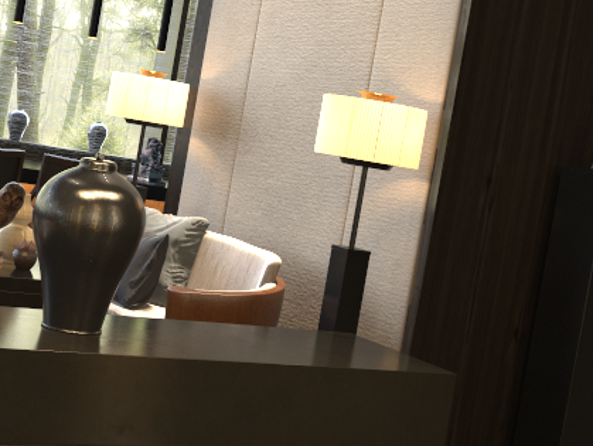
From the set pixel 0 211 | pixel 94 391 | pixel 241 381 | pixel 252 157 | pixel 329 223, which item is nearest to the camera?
pixel 94 391

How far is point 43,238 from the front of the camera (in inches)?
132

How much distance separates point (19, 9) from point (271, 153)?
299 cm

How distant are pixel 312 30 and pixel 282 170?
616 mm

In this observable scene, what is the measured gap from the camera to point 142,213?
3.42m

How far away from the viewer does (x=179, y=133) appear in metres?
6.23

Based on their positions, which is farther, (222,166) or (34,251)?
(222,166)

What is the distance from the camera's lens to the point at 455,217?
179 inches

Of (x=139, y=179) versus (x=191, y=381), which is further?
(x=139, y=179)

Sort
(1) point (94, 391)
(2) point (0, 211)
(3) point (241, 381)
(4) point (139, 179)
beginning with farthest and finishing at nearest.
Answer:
(4) point (139, 179)
(2) point (0, 211)
(3) point (241, 381)
(1) point (94, 391)

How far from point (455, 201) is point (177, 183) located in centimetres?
206

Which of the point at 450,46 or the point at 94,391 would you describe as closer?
the point at 94,391

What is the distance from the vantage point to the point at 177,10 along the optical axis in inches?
384

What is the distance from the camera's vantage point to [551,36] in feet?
15.3

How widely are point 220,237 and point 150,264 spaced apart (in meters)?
0.35

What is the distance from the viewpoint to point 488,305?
468cm

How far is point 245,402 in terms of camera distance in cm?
344

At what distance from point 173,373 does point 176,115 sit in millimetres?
2768

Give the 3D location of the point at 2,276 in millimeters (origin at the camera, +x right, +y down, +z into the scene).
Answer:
(-995, 181, 4233)

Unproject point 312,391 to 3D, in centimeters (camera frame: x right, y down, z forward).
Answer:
(4, 47, 355)

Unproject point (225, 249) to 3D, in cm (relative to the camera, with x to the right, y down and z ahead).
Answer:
(-29, 11, 521)

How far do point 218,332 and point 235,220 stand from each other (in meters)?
1.90

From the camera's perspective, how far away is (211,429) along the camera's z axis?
11.1 feet
